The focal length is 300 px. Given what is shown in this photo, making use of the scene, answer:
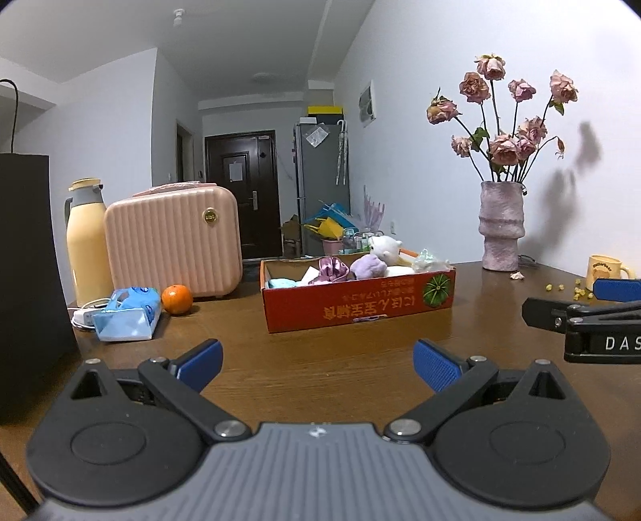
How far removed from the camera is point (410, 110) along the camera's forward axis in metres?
1.56

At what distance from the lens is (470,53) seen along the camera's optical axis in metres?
0.89

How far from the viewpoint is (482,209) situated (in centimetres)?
72.3

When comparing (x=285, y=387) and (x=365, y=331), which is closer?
(x=285, y=387)

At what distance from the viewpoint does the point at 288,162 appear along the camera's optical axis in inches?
186.86

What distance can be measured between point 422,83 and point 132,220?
1556 millimetres

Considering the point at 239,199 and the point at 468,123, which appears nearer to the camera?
the point at 468,123

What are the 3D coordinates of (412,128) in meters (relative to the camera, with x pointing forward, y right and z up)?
(1.582, 0.555, 0.828)

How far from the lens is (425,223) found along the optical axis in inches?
63.54

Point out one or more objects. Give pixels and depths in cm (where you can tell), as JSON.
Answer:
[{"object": "black bag", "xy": [28, 281]}, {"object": "purple plush", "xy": [367, 267], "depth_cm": 50.7}, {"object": "yellow thermos", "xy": [86, 241], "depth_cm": 54.0}, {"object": "white plush bear", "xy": [385, 247], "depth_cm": 55.0}, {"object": "blue tissue pack", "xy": [126, 315], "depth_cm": 40.4}, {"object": "pink ribbed case", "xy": [172, 241], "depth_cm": 56.9}]

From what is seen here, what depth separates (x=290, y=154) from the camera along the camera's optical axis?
4716 mm

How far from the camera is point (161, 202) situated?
54.7 centimetres

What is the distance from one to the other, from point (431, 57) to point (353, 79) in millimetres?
1561

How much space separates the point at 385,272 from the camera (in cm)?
50.8

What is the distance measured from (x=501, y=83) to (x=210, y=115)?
15.385 ft

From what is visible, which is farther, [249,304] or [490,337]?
[249,304]

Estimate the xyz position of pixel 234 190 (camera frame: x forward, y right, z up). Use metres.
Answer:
(4.713, -1.392, 1.280)

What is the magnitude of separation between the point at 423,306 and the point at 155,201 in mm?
558
